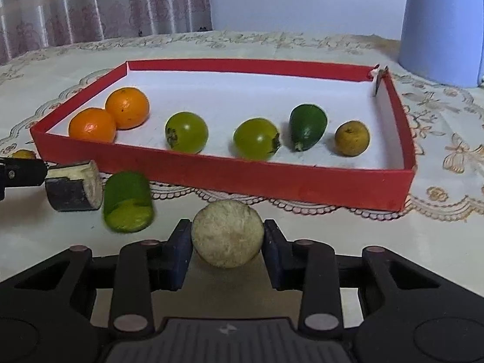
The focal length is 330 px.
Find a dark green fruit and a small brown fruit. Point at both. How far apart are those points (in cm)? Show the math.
Dark green fruit: pixel (308, 124), depth ≈ 25.1 cm
Small brown fruit: pixel (352, 138), depth ≈ 23.5 cm
Difference across the image ≈ 3.3 cm
Depth difference = 25.1 − 23.5 = 1.6 cm
Total distance = √(difference across the image² + depth difference²) = √(3.3² + 1.6²) = 3.7 cm
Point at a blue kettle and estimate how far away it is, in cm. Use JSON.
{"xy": [456, 9], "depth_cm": 33.5}
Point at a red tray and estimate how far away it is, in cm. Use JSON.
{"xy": [273, 179], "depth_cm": 20.4}
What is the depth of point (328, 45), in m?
0.54
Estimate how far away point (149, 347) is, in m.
0.05
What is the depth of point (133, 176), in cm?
20.4
